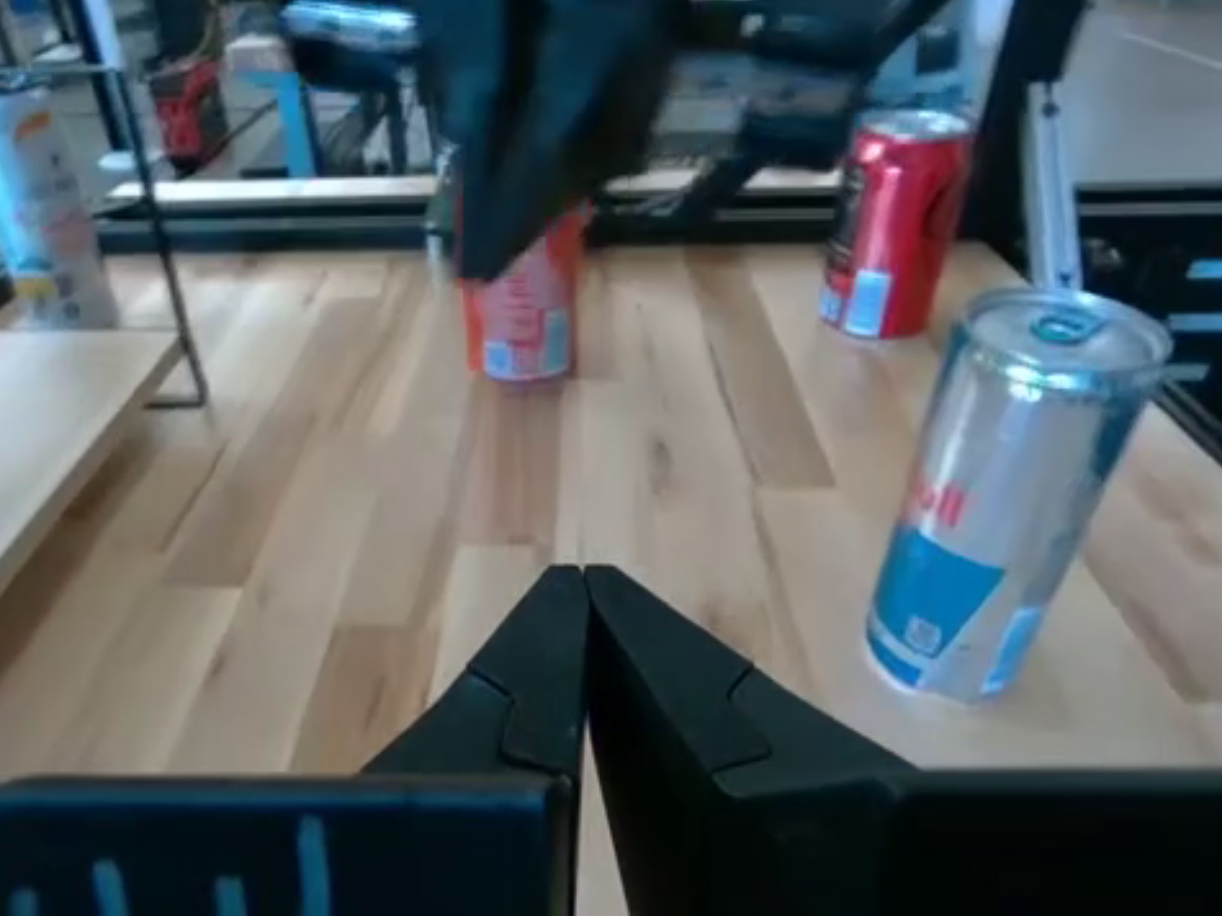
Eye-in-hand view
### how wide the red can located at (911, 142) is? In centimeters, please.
6 cm

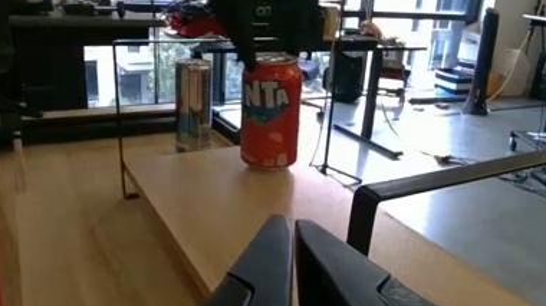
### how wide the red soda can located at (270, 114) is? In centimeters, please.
6 cm

